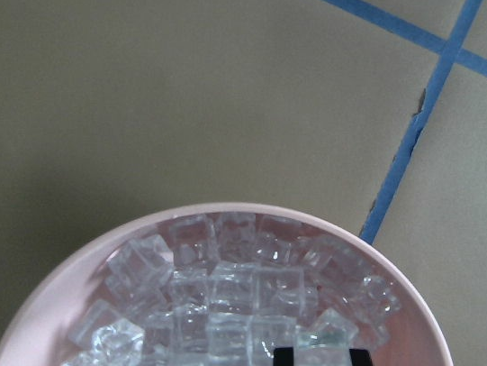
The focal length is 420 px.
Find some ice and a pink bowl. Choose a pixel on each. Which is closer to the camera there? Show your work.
Ice: pixel (235, 228), depth ≈ 21.7 cm
Pink bowl: pixel (33, 341), depth ≈ 18.8 cm
Depths: 18.8 < 21.7
Answer: pink bowl
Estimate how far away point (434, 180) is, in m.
0.276
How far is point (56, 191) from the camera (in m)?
0.259
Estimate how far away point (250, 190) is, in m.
0.268
